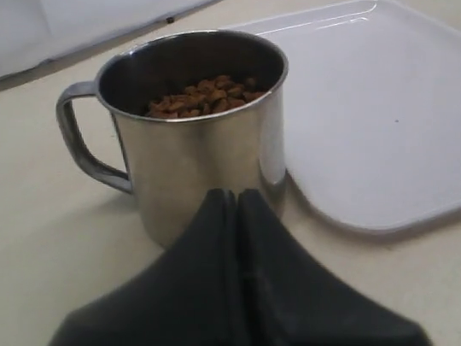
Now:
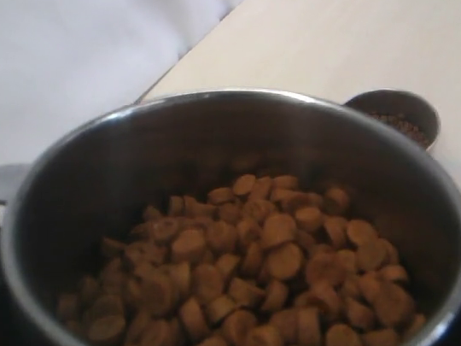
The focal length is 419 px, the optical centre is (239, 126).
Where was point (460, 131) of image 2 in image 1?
out of view
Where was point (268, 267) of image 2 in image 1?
on the gripper
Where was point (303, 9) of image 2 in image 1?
out of view
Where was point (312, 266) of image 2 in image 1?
on the gripper
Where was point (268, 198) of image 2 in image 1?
moved
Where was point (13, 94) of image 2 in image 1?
out of view
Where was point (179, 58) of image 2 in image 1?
out of view
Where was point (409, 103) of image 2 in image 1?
out of view
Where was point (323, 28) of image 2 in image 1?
out of view
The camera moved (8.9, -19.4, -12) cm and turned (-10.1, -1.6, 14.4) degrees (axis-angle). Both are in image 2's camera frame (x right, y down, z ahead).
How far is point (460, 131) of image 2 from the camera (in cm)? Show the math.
Match in image 1: out of view, so can't triangulate
Depth ≈ 40.2 cm
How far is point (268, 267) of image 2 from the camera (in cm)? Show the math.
Match in image 1: it moves with the camera, so can't triangulate
Depth ≈ 7.6 cm
